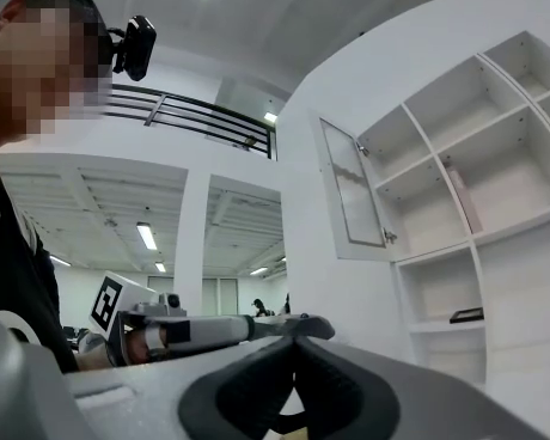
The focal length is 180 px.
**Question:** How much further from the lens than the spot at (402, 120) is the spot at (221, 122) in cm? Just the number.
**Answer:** 180.3

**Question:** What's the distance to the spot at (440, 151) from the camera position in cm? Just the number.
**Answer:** 47.1

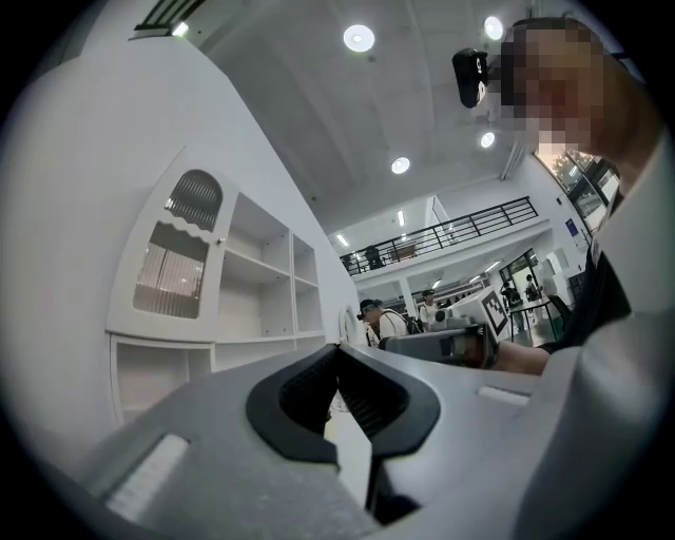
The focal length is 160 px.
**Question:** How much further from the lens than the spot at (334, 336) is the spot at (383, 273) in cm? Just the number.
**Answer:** 300.3

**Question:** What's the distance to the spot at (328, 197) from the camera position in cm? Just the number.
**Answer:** 557.1

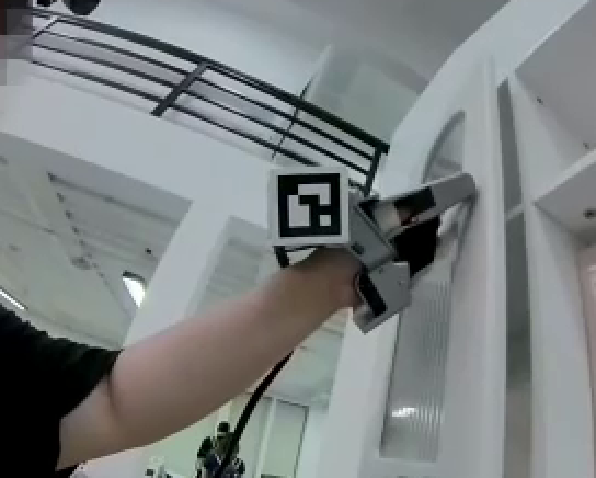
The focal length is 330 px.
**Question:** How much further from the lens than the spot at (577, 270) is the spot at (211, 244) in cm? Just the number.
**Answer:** 153.3

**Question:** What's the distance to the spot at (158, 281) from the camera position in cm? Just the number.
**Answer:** 162.3

